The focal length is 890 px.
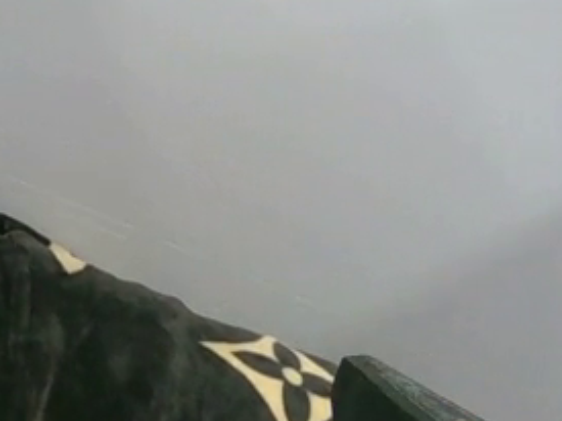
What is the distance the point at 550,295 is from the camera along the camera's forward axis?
0.93 m

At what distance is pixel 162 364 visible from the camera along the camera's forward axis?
58.2 centimetres

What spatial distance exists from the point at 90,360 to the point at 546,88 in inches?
19.66

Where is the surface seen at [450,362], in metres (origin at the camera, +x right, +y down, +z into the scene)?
(0.161, 0.151, 0.915)

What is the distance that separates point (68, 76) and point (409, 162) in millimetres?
315

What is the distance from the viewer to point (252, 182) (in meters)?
0.78

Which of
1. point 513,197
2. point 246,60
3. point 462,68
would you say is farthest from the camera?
point 513,197

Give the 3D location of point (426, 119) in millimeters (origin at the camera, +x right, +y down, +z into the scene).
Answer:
(120, -78, 819)

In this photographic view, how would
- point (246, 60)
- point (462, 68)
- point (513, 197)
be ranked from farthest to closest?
point (513, 197), point (462, 68), point (246, 60)

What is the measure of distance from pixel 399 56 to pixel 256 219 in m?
0.18

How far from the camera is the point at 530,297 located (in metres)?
0.92

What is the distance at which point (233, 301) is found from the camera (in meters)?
0.81

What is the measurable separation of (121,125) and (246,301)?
20.4cm

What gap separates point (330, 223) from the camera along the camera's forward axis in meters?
0.82

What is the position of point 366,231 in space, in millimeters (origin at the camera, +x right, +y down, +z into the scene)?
(73, 21, 836)

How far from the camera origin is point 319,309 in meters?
0.84

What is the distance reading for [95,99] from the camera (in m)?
0.71

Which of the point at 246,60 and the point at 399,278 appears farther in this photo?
the point at 399,278

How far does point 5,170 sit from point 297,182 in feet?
0.84

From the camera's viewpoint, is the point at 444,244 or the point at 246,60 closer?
the point at 246,60

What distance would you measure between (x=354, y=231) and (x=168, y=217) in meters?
0.17

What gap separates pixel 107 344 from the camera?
0.57 metres
